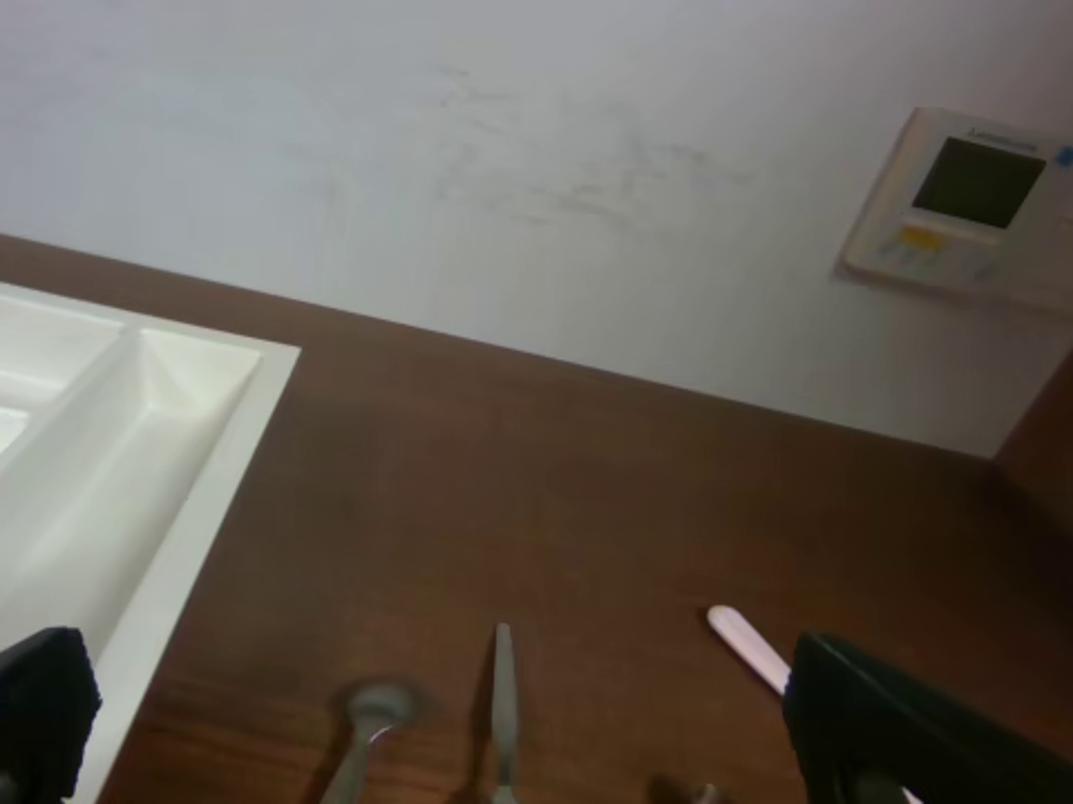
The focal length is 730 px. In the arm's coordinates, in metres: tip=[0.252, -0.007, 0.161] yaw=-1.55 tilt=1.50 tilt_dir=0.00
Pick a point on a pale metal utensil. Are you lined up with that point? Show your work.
Pale metal utensil: at (506, 677)
Where the gripper would land if it went straight down: below the image
Error right in the image ≈ 0.072 m
Error up in the image ≈ 0.155 m
Image right, in the arm's axes = (cos(yaw), sin(yaw)) = (cos(-1.55), sin(-1.55)) = (0.021, -1.000)
Image up, in the arm's axes = (-sin(yaw), cos(yaw)) = (1.000, 0.021)
Move = error right · image right + error up · image up = 0.072 · (0.021, -1.000) + 0.155 · (1.000, 0.021) = (0.157, -0.069) m
Target = tip + move = (0.252, -0.007) + (0.157, -0.069) = (0.409, -0.076) m
Distance to move = √(0.157² + (-0.069)²) = 0.171 m
Lined up (within 0.02 m)? 0.171 ≥ 0.02, so no
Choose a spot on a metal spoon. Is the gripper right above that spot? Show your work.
Metal spoon: at (385, 702)
Where the gripper would land if it went straight down: below the image
Error right in the image ≈ 0.020 m
Error up in the image ≈ 0.133 m
Image right, in the arm's axes = (cos(yaw), sin(yaw)) = (cos(-1.55), sin(-1.55)) = (0.021, -1.000)
Image up, in the arm's axes = (-sin(yaw), cos(yaw)) = (1.000, 0.021)
Move = error right · image right + error up · image up = 0.020 · (0.021, -1.000) + 0.133 · (1.000, 0.021) = (0.133, -0.017) m
Target = tip + move = (0.252, -0.007) + (0.133, -0.017) = (0.385, -0.024) m
Distance to move = √(0.133² + (-0.017)²) = 0.134 m
Lined up (within 0.02 m)? 0.134 ≥ 0.02, so no
